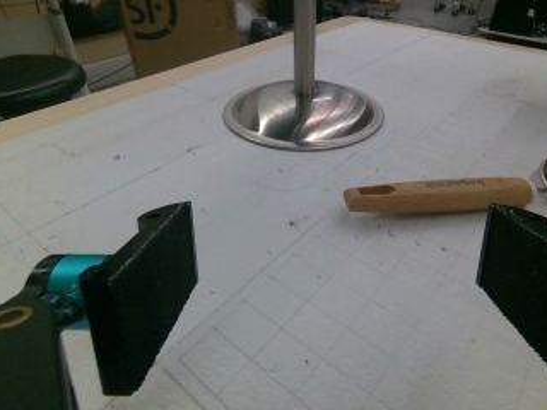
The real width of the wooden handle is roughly 1.9 cm.
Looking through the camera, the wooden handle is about 23.0 cm away.
